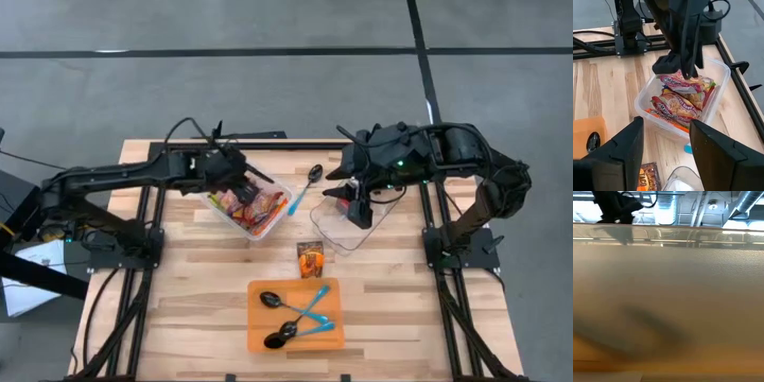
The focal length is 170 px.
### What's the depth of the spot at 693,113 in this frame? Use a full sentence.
The spot at 693,113 lies at roughly 47 centimetres from the camera.

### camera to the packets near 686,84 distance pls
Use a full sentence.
The camera depth at the packets near 686,84 is 50 centimetres.

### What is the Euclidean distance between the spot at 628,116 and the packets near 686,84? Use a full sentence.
The 3D distance between the spot at 628,116 and the packets near 686,84 comes to 22 centimetres.

